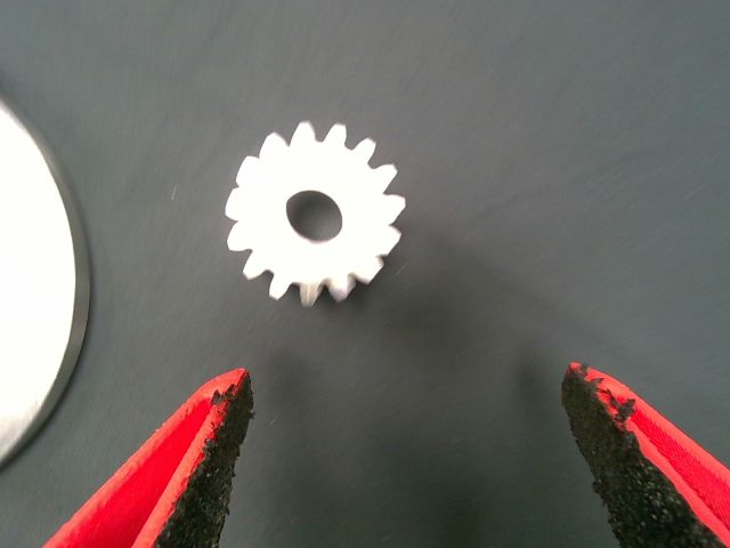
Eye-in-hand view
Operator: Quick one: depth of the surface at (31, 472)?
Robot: 0.119 metres.
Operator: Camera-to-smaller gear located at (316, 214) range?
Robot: 0.123 metres.
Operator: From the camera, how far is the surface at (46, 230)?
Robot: 0.112 metres.
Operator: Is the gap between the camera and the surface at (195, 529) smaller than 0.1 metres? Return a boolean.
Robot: True
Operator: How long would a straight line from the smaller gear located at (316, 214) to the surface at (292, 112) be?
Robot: 0.029 metres.
